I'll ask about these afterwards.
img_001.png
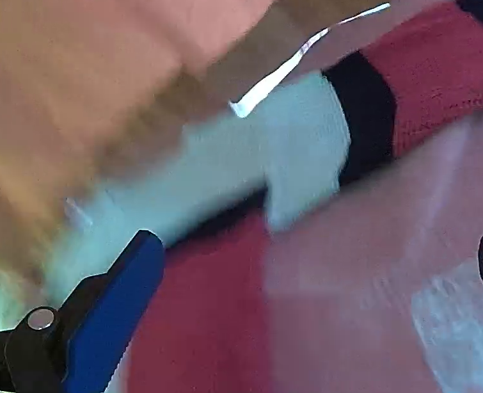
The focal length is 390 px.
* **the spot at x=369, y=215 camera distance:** 0.26 metres.
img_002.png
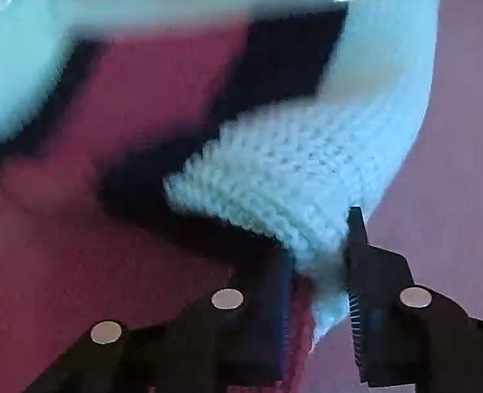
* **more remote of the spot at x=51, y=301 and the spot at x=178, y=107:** The spot at x=178, y=107.
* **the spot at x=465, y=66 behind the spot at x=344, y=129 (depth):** 0.04 metres.
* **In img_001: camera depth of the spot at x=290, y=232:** 0.32 metres.
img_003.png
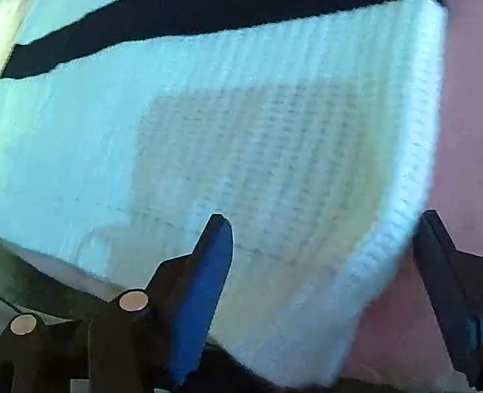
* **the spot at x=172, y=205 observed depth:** 0.17 metres.
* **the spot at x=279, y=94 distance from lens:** 0.15 metres.
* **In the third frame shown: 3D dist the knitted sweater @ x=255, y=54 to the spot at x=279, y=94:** 0.03 metres.
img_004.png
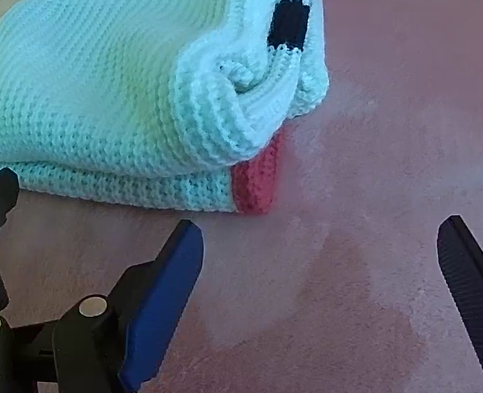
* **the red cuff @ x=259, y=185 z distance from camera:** 0.17 metres.
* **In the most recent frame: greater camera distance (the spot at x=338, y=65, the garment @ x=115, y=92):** The spot at x=338, y=65.
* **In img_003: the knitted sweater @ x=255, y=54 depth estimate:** 0.17 metres.
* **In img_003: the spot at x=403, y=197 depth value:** 0.11 metres.
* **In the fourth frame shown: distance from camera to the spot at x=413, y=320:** 0.14 metres.
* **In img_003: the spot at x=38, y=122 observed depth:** 0.28 metres.
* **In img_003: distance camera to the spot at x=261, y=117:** 0.16 metres.
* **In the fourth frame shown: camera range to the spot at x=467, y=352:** 0.13 metres.
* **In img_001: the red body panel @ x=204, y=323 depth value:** 0.34 metres.
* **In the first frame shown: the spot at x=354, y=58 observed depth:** 0.36 metres.
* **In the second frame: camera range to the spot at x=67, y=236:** 0.18 metres.
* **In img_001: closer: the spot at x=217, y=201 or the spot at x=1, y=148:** The spot at x=217, y=201.
